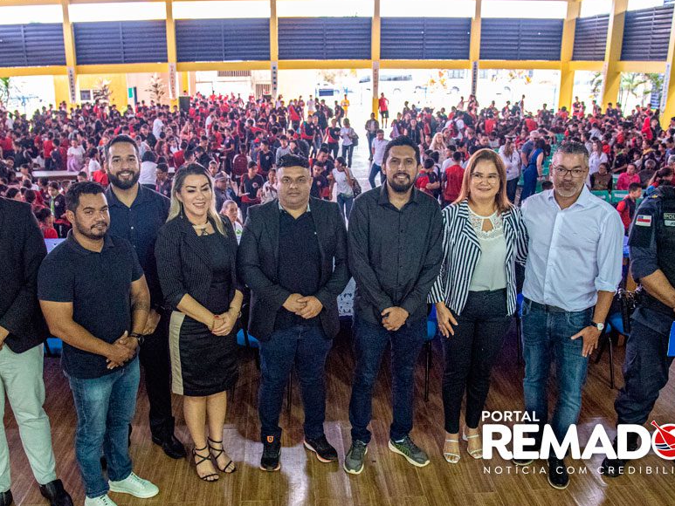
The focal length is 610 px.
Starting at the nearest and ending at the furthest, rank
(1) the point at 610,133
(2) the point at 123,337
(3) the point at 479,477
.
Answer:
1. (2) the point at 123,337
2. (3) the point at 479,477
3. (1) the point at 610,133

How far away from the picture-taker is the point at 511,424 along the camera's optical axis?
368cm

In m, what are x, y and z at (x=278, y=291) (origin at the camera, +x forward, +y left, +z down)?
(2.96, 0.29, 0.19)

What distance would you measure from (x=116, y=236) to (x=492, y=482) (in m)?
2.28

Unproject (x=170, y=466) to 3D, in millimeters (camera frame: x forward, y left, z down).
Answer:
(3271, 911, 1166)

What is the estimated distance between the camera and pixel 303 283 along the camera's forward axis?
9.96 feet

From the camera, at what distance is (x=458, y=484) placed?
3.15 meters

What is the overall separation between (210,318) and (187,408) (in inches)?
21.0

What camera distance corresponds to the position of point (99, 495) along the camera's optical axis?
284 centimetres

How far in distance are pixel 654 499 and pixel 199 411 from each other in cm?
233

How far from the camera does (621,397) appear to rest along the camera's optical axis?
331 centimetres

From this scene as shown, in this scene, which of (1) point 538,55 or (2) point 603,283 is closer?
(2) point 603,283

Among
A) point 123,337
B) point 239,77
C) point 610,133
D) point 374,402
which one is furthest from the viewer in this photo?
point 239,77

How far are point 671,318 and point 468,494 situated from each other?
1.34 m

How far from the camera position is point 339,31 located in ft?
76.0

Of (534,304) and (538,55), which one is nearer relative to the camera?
(534,304)

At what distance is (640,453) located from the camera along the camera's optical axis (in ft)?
10.9

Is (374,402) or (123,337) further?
(374,402)

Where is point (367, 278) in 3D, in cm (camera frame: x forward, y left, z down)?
(304, -15, 13)

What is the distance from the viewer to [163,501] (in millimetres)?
2993

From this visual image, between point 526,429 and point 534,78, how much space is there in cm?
3915

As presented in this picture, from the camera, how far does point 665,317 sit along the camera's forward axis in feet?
10.1

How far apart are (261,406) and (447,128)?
37.7 ft
